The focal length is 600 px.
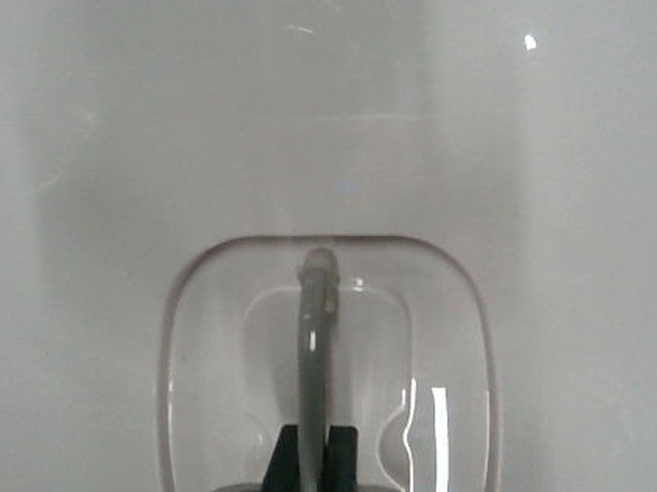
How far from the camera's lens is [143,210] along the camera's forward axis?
0.166 m

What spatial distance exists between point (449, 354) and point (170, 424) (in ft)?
0.276

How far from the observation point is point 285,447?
148 mm

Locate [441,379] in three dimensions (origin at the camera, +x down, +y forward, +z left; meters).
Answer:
(0.038, 0.168, -0.032)

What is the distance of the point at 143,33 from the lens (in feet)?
0.511

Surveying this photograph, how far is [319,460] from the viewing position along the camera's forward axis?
0.146 m

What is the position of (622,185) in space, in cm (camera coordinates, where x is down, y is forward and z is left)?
(-1.6, 15.3, -7.6)

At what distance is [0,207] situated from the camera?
0.545 feet

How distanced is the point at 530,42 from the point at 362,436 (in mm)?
117

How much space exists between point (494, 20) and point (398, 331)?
0.085 meters

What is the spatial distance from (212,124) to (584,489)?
5.71 inches

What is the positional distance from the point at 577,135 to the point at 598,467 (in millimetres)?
93

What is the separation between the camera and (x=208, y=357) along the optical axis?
173mm

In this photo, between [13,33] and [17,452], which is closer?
[13,33]

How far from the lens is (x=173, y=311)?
17.2cm

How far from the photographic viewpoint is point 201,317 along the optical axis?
17.2 cm

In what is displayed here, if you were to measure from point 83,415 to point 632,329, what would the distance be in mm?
156

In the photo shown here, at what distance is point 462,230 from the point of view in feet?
0.524

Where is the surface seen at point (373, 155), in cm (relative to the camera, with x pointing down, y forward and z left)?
(-2.4, 15.8, -1.2)

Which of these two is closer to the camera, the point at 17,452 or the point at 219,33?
the point at 219,33
